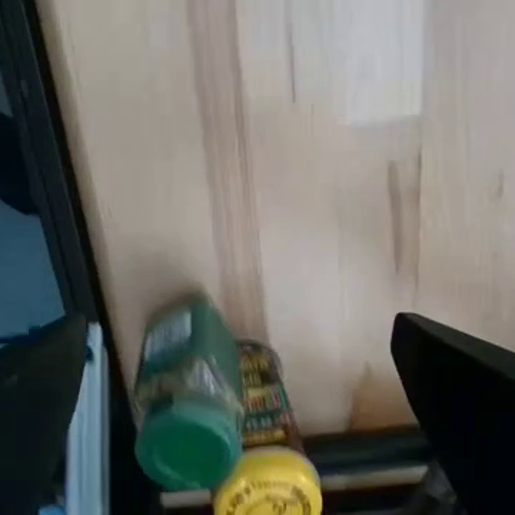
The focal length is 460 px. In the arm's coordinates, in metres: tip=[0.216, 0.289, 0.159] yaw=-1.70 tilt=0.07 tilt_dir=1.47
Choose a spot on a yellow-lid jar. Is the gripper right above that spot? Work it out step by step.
Yellow-lid jar: pixel (272, 484)
Going straight down, the gripper lands at: (238, 187)
Offset right in the image ≈ 0.017 m
Offset up in the image ≈ -0.111 m
Image right, in the arm's axes = (cos(yaw), sin(yaw)) = (cos(-1.70), sin(-1.70)) = (-0.129, -0.992)
Image up, in the arm's axes = (-sin(yaw), cos(yaw)) = (0.992, -0.129)
Move = offset right × image right + offset up × image up = 0.017 × (-0.129, -0.992) + (-0.111) × (0.992, -0.129) = (-0.112, -0.003) m
Target = tip + move = (0.216, 0.289) + (-0.112, -0.003) = (0.104, 0.286) m
Length of the move = √((-0.112)² + (-0.003)²) = 0.112 m
Lined up (within 0.02 m)? 0.112 ≥ 0.02, so no
